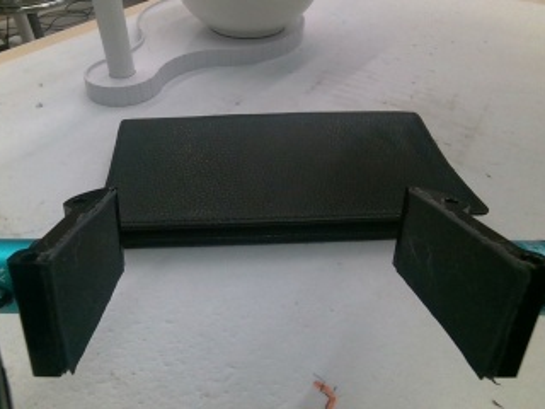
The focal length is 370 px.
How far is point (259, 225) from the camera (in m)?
0.176
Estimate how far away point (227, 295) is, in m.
0.165
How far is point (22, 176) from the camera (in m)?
0.223
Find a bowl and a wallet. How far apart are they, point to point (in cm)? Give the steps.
Bowl: pixel (242, 19), depth: about 31.0 cm
Wallet: pixel (264, 178), depth: about 19.6 cm
Gap across the image: about 14.2 cm
Depth gap = 31.0 - 19.6 = 11.4 cm
Distance = sqrt(gap across the image^2 + depth gap^2) = sqrt(14.2^2 + 11.4^2) = 18.2 cm
